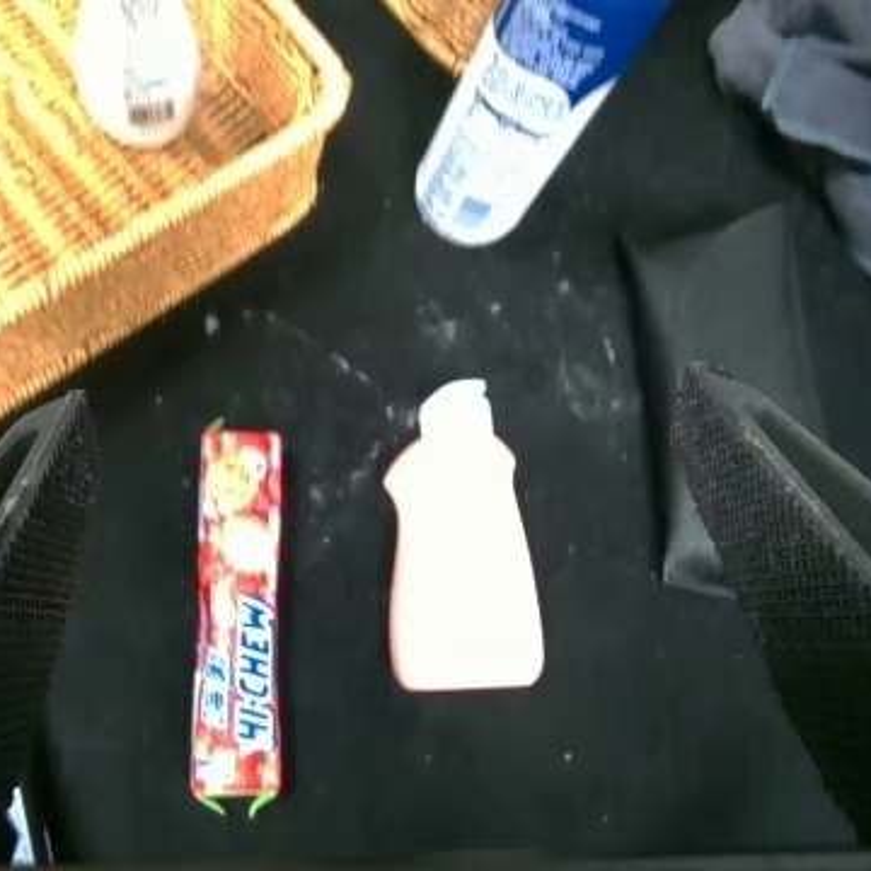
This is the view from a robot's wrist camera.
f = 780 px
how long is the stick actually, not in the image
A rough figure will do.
13cm
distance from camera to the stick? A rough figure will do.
27cm
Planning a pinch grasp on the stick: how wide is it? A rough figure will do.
3cm
